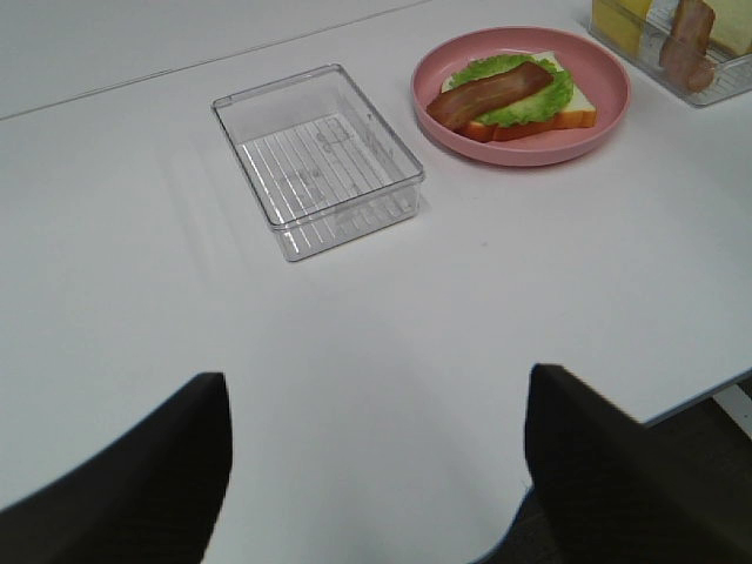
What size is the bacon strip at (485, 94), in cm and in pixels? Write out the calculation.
Actual size ≈ 11.8 cm
Edge pixels: (434, 118), (542, 68)
Size in the image = √((542 - 434)² + (118 - 68)²) = 119 px
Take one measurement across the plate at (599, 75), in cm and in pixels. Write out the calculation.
Actual size ≈ 20.3 cm
Edge pixels: (413, 96), (629, 96)
Size in the image = 629 - 413 = 216 px
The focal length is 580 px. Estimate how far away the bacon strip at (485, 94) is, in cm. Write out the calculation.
Depth = focal length × actual size / size in the image = 580 × 11.8 / 119 = 57.5 cm
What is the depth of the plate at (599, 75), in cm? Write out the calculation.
Depth = focal length × actual size / size in the image = 580 × 20.3 / 216 = 54.5 cm
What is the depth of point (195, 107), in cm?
62.7
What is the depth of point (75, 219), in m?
0.523
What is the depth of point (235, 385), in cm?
40.3
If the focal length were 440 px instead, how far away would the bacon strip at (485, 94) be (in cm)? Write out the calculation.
Depth = focal length × actual size / size in the image = 440 × 11.8 / 119 = 43.6 cm
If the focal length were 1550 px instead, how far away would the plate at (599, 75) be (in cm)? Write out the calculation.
Depth = focal length × actual size / size in the image = 1550 × 20.3 / 216 = 145.7 cm
